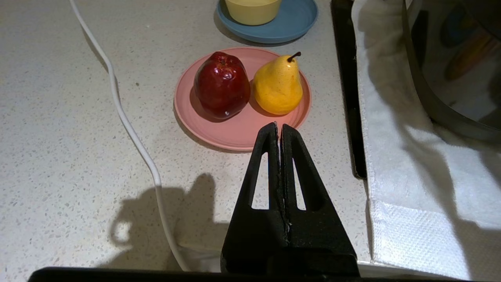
I need the width of the yellow pear.
a: 120 mm
b: 64 mm
c: 226 mm
-> b
Quick one: is the red apple under 100 mm wide?
a: No
b: Yes
-> b
I want to know how far the yellow pear is from the camera.
a: 127 mm
b: 205 mm
c: 329 mm
-> c
Can you estimate how far the red apple located at x=221, y=85 is from the yellow pear located at x=277, y=79?
a: 40 mm
b: 72 mm
-> b
